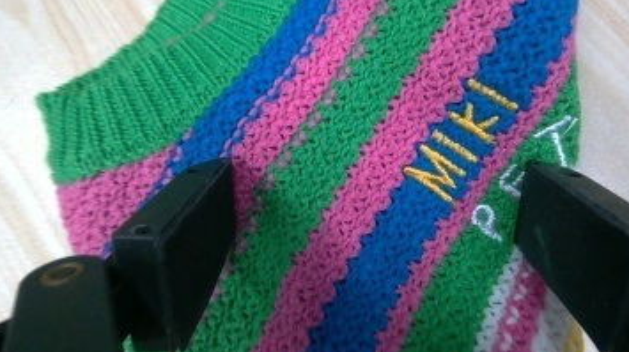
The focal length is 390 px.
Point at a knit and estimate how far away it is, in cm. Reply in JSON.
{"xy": [353, 64], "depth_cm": 9.1}
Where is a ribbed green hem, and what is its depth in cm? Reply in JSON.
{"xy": [121, 112], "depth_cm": 9.3}
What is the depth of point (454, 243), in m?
0.086
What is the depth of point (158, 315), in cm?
6.2
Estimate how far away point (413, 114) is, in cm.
8.9
